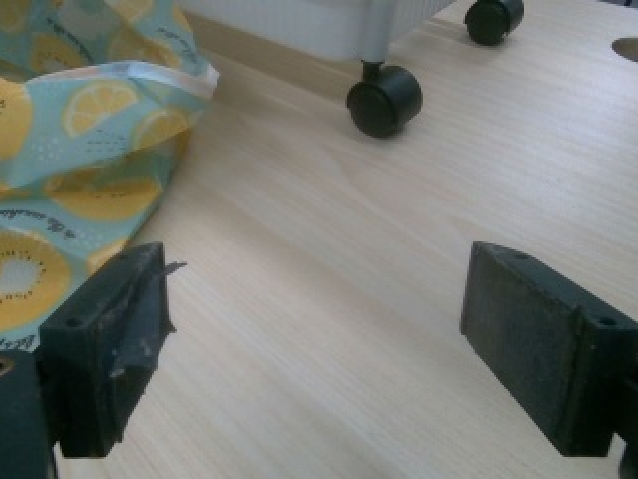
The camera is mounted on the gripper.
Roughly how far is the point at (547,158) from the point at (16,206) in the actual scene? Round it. About 12 inches apart.
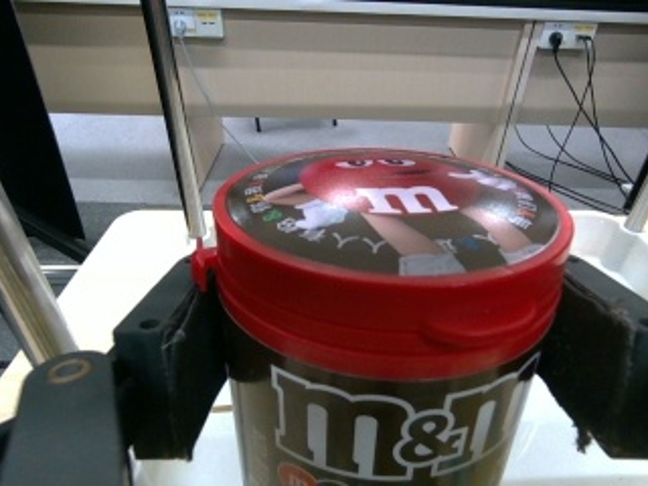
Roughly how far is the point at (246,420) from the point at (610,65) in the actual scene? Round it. About 69 inches apart.
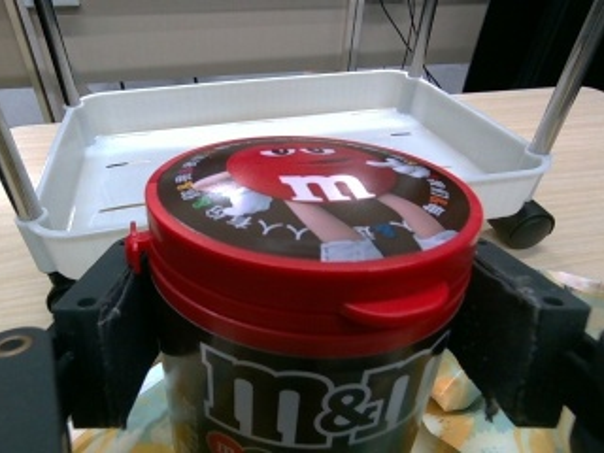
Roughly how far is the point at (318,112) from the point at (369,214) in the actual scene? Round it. About 14 inches apart.
